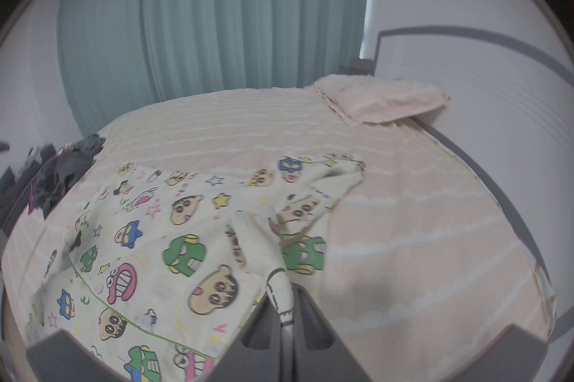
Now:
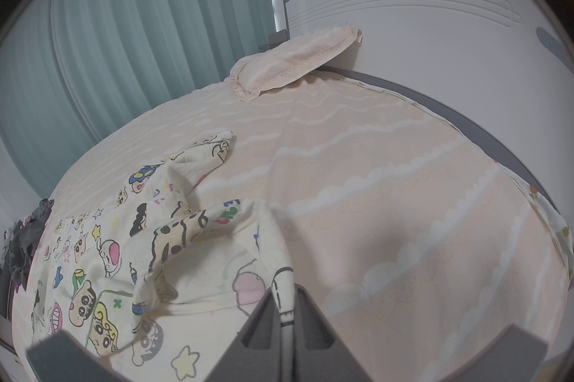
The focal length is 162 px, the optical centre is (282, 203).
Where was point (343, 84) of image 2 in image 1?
[423, 136]
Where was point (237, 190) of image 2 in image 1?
[380, 211]
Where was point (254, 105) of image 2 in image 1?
[361, 134]
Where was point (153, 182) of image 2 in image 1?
[308, 178]
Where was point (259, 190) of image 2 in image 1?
[396, 216]
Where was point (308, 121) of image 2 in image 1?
[412, 170]
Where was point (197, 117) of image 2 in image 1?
[305, 122]
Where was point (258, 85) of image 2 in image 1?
[359, 114]
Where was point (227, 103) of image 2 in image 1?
[331, 120]
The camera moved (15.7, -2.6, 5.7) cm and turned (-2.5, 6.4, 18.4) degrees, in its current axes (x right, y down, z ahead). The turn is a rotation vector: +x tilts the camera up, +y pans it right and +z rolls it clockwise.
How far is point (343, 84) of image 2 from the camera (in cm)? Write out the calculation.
In image 1: (423, 136)
Lens distortion: too large to triangulate
Estimated depth ≈ 41.1 cm
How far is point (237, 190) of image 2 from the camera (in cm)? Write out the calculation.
In image 1: (380, 211)
Lens distortion: too large to triangulate
Estimated depth ≈ 16.5 cm
